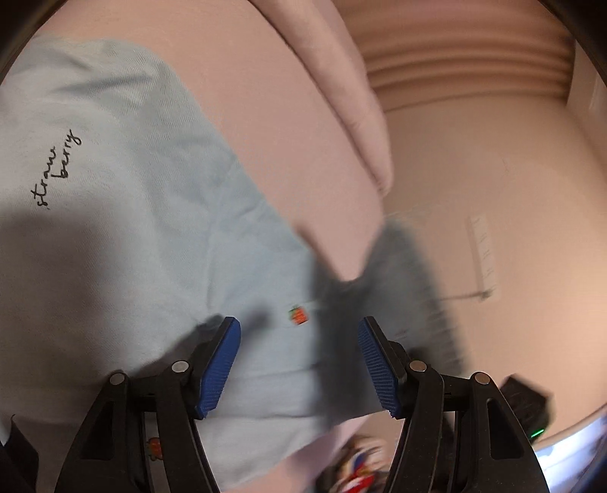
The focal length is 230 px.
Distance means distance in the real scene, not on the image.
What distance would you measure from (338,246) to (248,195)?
195mm

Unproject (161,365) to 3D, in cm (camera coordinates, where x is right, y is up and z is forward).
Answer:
(-6.9, -5.4, 8.9)

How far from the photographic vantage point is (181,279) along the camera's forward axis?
4.32 inches

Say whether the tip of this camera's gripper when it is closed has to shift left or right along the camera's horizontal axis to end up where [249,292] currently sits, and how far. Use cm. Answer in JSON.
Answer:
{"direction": "left", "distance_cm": 3.7}

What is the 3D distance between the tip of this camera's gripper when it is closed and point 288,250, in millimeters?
77

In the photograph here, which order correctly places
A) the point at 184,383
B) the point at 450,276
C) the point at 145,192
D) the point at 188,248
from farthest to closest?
the point at 450,276
the point at 188,248
the point at 145,192
the point at 184,383

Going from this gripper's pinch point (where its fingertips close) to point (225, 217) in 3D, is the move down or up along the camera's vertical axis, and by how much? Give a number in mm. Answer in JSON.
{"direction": "up", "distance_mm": 58}

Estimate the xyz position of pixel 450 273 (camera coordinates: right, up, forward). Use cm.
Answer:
(62.5, -8.1, 85.6)

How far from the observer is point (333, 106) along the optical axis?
0.408 meters

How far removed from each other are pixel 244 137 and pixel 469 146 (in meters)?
1.190

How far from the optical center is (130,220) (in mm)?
84

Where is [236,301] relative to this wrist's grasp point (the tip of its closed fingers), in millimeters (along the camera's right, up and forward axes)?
(-43, 5, 12)

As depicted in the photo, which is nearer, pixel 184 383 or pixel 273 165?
pixel 184 383

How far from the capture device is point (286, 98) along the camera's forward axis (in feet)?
0.817

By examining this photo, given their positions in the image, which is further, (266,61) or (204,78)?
(266,61)

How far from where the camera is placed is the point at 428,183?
938mm

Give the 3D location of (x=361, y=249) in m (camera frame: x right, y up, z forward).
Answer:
(0.108, 0.009, 0.431)

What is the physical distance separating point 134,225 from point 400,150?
1.200m

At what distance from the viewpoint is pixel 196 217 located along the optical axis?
0.122m

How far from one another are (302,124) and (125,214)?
264 mm

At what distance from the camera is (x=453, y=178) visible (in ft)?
2.901

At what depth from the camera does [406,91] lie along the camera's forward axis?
0.969m

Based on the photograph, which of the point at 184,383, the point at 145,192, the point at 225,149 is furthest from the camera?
the point at 225,149

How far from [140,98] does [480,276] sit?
114.2 cm

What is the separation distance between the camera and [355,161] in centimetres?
51.5

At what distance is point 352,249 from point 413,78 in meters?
1.181

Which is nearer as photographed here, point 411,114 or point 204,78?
point 204,78
